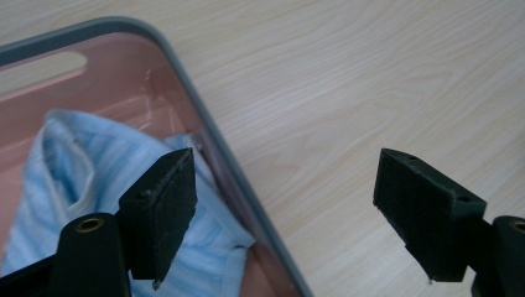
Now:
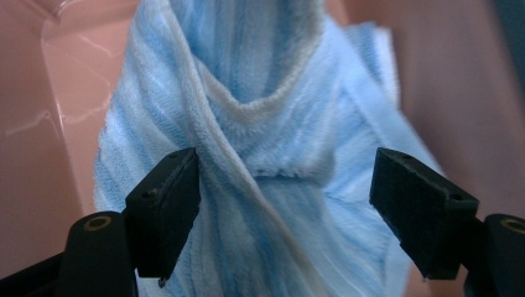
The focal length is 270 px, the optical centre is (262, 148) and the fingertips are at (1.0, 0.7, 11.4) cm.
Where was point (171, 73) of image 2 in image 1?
[45, 195]
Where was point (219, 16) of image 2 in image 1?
[72, 161]
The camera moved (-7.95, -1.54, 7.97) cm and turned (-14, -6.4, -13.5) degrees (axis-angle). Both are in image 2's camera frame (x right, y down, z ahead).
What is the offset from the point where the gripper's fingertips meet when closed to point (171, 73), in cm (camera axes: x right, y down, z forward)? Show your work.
Same point in image 1: (45, 195)
Lens distortion: small
Corrected for the turn = (45, 195) rotated by (14, 6.4, 13.5) degrees = (92, 83)
Shift in x = 92 − 171 = -79 px
Pixels from centre = 92 − 262 = -170 px
Depth = (focal length × move right − pixels from centre × move ahead) / shift = (270 × (-7.95) − (-170) × 7.97) / (-79) = (-2146.5 − (-1354.9)) / (-79) = -791.6 / (-79) = 10.0 cm
Right of the camera = (x − centre x) × depth / focal length = (171 − 262) × 10.0 / 270 = -3.4 cm
Down from the camera = (y − centre y) × depth / focal length = (73 − 148) × 10.0 / 270 = -2.8 cm
From the fingertips = (right, down, depth) − fingertips = (-3.4, -2.8, 10.0) − (1.0, 0.7, 11.4) = (-4.4, -3.5, -1.4) cm
Would closing now pinch that exact spot? no
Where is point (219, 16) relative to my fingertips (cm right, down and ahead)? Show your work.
Same point in image 1: (72, 161)
Lens distortion: small
Corrected for the turn = (72, 161) rotated by (14, 6.4, 13.5) degrees = (118, 56)
Shift in x = 118 − 219 = -101 px
Pixels from centre = 118 − 262 = -144 px
Depth = (focal length × move right − pixels from centre × move ahead) / shift = (270 × (-7.95) − (-144) × 7.97) / (-101) = (-2146.5 − (-1147.68)) / (-101) = -998.82 / (-101) = 9.9 cm
Right of the camera = (x − centre x) × depth / focal length = (219 − 262) × 9.9 / 270 = -1.6 cm
Down from the camera = (y − centre y) × depth / focal length = (16 − 148) × 9.9 / 270 = -4.8 cm
From the fingertips = (right, down, depth) − fingertips = (-1.6, -4.8, 9.9) − (1.0, 0.7, 11.4) = (-2.6, -5.5, -1.5) cm
Would closing now pinch that exact spot? no
